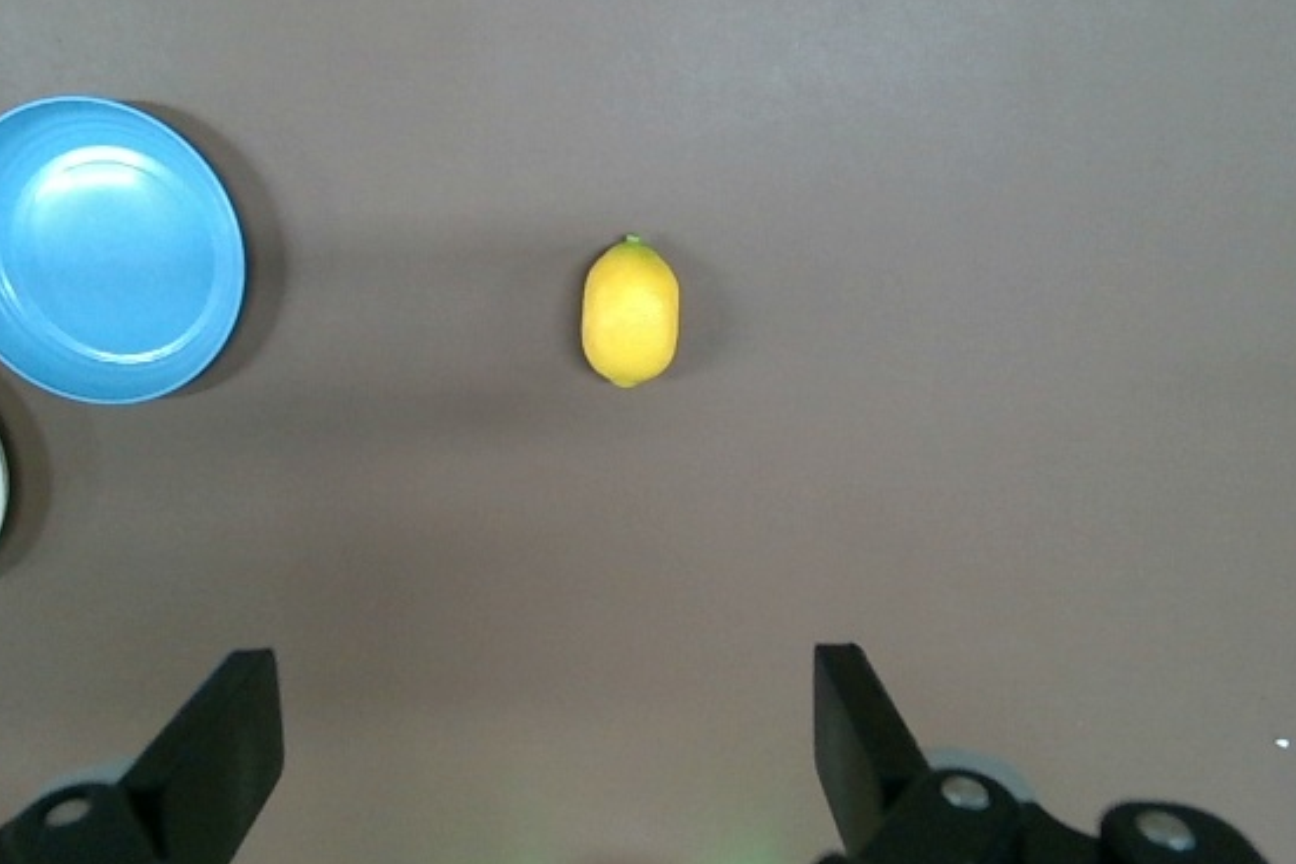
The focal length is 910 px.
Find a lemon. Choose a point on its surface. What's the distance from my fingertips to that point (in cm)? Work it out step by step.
Where the fingertips would meet: pixel (548, 658), depth ≈ 16.4 cm
Lemon: pixel (628, 313), depth ≈ 53.4 cm
Ahead = object depth − fingertip depth = 53.4 − 16.4 = 37.0 cm
Right of the fingertips ≈ 2.2 cm
Down from the fingertips ≈ -6.8 cm
Total distance = √(ahead² + right² + down²) = √(37.0² + 2.2² + (-6.8)²) = 37.7 cm
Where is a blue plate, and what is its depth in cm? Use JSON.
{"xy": [95, 247], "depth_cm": 59.5}
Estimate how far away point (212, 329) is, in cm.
59.4
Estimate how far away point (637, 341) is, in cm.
53.7
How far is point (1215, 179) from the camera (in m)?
0.559
